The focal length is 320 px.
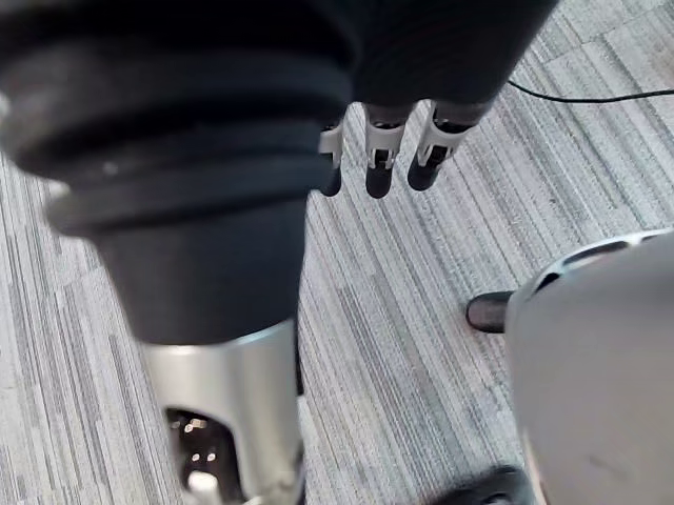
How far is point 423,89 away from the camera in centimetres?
6.8

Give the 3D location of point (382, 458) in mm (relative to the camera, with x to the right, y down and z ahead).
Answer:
(101, 363, 590)

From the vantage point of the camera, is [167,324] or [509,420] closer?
[167,324]

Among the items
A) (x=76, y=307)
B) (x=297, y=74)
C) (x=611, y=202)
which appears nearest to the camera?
(x=297, y=74)

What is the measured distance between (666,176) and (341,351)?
2.096 ft

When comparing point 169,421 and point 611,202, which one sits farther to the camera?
point 611,202

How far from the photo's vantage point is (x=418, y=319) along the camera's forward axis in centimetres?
60.6

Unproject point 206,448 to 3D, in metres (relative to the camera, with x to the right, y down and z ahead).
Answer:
(-0.021, 0.032, 0.054)

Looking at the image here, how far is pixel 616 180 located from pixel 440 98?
666mm

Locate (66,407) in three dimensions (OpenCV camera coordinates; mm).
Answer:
(-715, 393, 855)

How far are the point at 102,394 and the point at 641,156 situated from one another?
4.178 feet

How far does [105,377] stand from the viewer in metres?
0.826

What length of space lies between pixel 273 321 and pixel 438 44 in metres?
0.057

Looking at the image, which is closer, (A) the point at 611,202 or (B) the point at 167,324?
(B) the point at 167,324

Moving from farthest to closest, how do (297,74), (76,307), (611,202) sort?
(76,307), (611,202), (297,74)

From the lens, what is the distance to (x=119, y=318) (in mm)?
841

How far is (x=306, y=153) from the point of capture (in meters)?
0.052

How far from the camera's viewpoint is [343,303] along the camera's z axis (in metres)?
0.659

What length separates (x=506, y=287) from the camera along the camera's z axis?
565 millimetres

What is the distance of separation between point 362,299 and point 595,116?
53.8 centimetres

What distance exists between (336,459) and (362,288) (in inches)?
13.26

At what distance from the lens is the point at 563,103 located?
1.908 feet

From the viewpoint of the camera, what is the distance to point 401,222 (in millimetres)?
643
